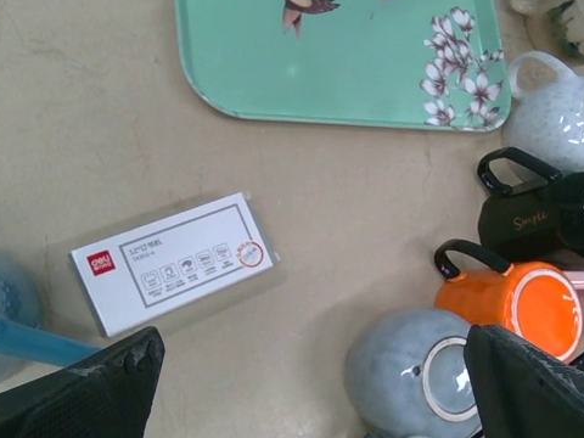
Q: Which way, right or left, should the white box at (169, 262) be shifted to be centred horizontally in the image?
A) right
B) left
A: A
Q: From what you can see on screen, is the orange mug at (510, 297) up or down from the grey-blue mug at (419, 377)?
A) up
B) down
A: A
Q: On screen, must the grey-blue mug at (419, 377) move down or up to reach the white box at (169, 262)?
A) down
B) up
A: B
Q: Is the white box at (169, 262) thinner than 0.024 m across?
A) No
B) Yes
A: A
Q: To end up at the orange mug at (510, 297), should the white box at (169, 262) be nudged left or right?
A) left
B) right
A: B
Q: how far and which way, in camera directions (left/right, up/down, forward/back), is the grey-blue mug at (419, 377) from the black mug at (559, 208)?
A) left 0.119 m, down 0.112 m, back 0.079 m
B) right 0.119 m, up 0.112 m, back 0.079 m
C) left 0.119 m, up 0.112 m, back 0.079 m
D) right 0.119 m, down 0.112 m, back 0.079 m
A: A
